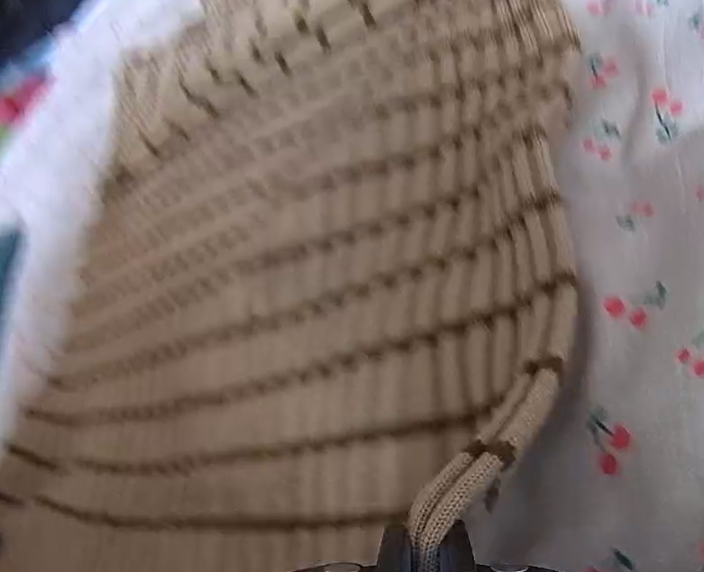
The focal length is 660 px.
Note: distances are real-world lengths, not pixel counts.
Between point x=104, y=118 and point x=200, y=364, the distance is 395 mm.
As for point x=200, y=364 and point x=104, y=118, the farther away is point x=104, y=118.
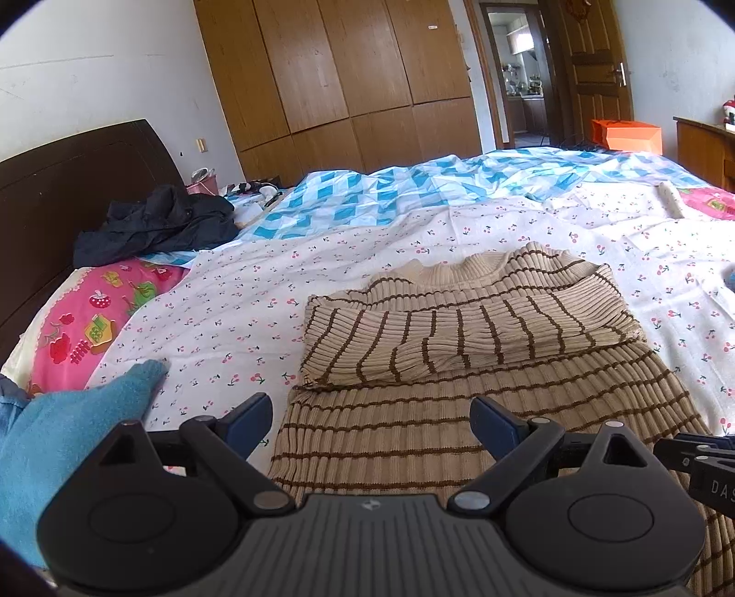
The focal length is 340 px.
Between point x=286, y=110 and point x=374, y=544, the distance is 2407 mm.
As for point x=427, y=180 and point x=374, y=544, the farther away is point x=427, y=180.
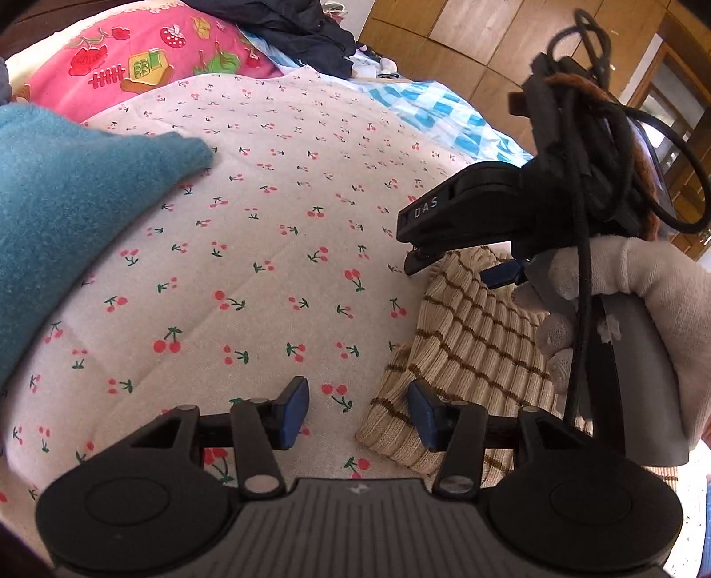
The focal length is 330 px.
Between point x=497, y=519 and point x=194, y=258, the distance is 194 mm.
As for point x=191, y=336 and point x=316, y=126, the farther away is point x=316, y=126.
